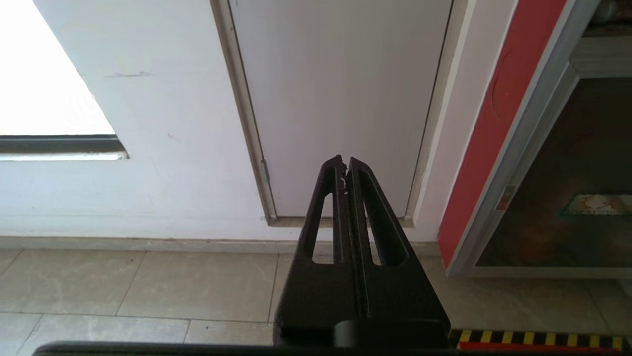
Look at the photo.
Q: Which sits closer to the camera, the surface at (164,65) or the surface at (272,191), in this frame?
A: the surface at (164,65)
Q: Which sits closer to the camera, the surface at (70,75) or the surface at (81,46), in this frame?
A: the surface at (81,46)
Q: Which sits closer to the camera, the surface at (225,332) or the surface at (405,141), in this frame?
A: the surface at (405,141)
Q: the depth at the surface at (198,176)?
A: around 43.1 inches
